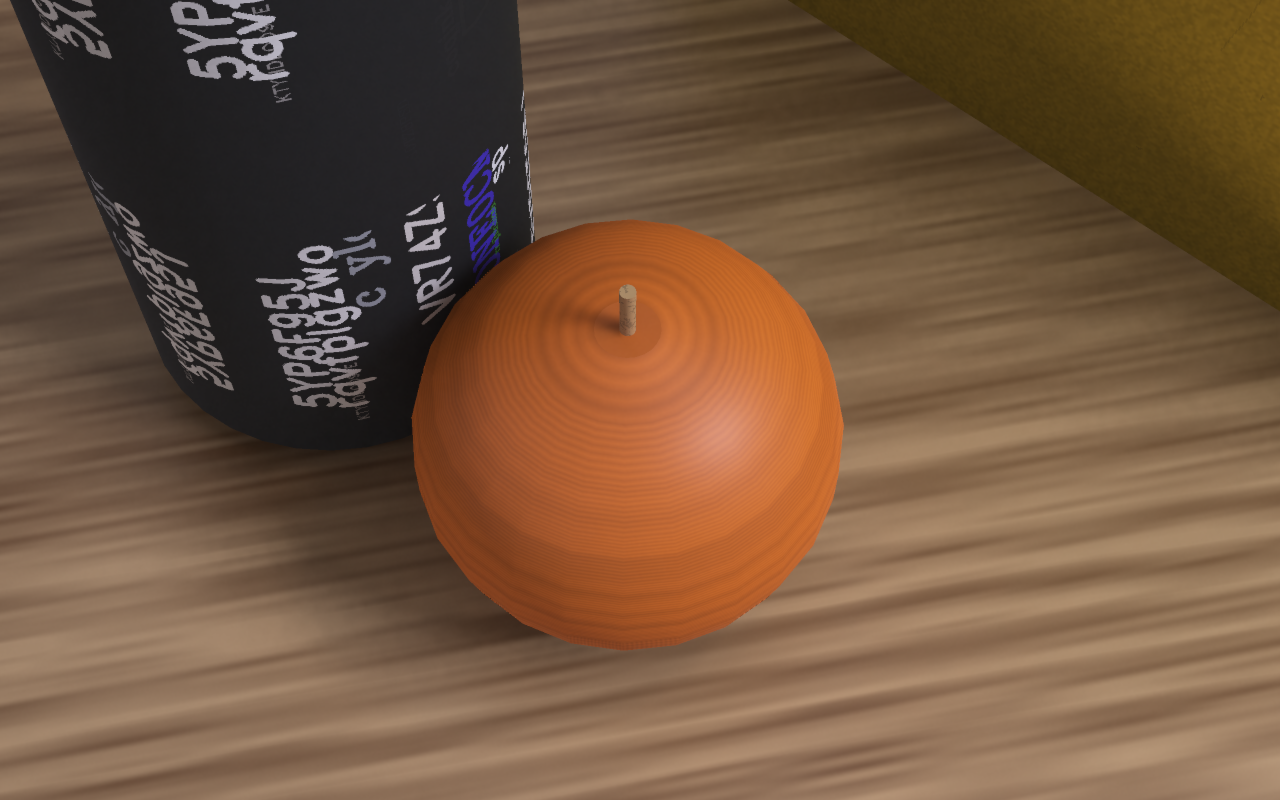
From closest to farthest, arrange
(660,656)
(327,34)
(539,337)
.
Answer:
1. (327,34)
2. (539,337)
3. (660,656)

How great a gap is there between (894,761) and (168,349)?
5.71 inches

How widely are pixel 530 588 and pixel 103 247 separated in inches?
5.23

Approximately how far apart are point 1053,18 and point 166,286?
169mm

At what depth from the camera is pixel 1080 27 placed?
1.115 feet

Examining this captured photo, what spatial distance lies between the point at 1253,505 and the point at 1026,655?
0.175ft

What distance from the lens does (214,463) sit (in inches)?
13.30

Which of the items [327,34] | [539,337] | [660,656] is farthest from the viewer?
[660,656]

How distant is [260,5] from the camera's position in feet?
0.762

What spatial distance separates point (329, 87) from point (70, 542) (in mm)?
122

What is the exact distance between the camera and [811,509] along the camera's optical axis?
0.944 feet

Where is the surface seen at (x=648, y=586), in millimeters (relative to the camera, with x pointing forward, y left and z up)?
(277, -1, -28)

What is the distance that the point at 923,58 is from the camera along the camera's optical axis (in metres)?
0.377

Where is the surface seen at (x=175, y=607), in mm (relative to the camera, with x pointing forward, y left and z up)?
(324, 82, -37)

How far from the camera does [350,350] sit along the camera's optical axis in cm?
30.5

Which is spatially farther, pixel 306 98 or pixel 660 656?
pixel 660 656

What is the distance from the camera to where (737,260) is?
0.293 metres

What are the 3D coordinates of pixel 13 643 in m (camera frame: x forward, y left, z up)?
(0.320, 0.109, -0.042)

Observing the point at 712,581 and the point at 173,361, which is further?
the point at 173,361

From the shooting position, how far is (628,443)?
270 mm

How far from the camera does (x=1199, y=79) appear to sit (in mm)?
328

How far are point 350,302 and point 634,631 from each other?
0.069 meters
